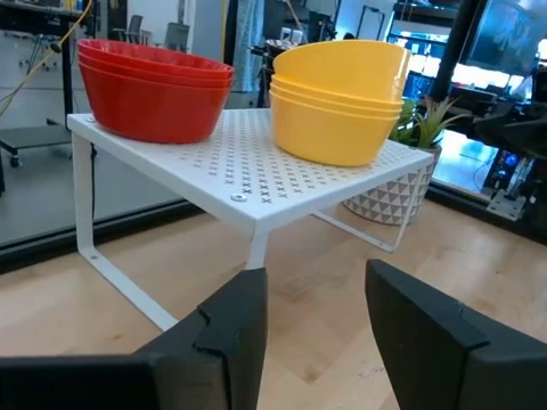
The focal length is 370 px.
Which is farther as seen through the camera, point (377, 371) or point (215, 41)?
point (215, 41)

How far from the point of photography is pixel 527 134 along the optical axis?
1.472 feet

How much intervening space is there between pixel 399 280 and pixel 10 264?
1.165 ft

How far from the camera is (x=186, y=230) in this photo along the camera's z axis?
0.444 meters

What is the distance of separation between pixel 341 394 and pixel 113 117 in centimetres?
26.3

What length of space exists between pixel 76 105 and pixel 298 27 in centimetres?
202.3

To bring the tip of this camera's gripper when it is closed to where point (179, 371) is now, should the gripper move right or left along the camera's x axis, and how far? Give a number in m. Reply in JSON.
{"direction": "left", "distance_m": 0.022}

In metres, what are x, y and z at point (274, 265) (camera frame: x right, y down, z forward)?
(0.001, 0.067, 0.407)

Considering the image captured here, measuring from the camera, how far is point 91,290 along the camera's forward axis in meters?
0.320

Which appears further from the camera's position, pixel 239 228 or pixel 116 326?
pixel 116 326

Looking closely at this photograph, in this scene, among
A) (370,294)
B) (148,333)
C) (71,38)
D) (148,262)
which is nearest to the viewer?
(370,294)

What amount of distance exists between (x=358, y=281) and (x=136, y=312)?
231mm

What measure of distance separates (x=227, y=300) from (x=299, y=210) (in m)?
0.161

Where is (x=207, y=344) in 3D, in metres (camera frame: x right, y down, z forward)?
(-0.011, 0.023, 0.061)

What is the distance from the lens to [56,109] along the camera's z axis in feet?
9.958

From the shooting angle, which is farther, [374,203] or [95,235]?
[374,203]

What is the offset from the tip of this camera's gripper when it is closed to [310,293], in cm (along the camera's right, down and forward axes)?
(2.6, 6.9, 26.2)

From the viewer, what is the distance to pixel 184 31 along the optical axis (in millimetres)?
3846

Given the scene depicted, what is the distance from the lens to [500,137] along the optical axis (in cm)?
47.6

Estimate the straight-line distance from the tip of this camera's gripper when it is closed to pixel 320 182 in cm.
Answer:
16.7

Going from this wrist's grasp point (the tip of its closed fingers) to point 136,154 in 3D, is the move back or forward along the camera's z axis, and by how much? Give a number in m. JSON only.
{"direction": "forward", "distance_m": 0.149}

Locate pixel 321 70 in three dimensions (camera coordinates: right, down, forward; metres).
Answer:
(0.037, -0.103, 0.281)

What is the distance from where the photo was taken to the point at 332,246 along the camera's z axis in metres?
0.469

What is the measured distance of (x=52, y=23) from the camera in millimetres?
2293

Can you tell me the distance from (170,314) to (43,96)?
353.4cm

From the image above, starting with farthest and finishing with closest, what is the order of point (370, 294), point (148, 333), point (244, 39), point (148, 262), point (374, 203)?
point (244, 39) → point (374, 203) → point (148, 262) → point (148, 333) → point (370, 294)

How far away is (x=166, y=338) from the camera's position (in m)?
0.063
